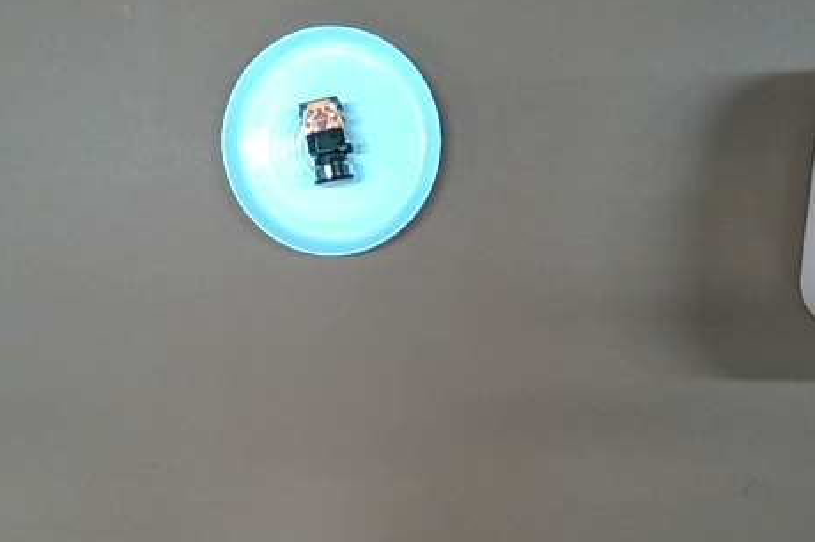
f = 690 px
Question: Do you know how wide the blue plate is? Tell me briefly.
Answer: About 18.5 cm, judging by the image.

Question: What is the distance between the camera and the blue plate? Answer in a sentence.
Answer: The depth is 56.8 cm.

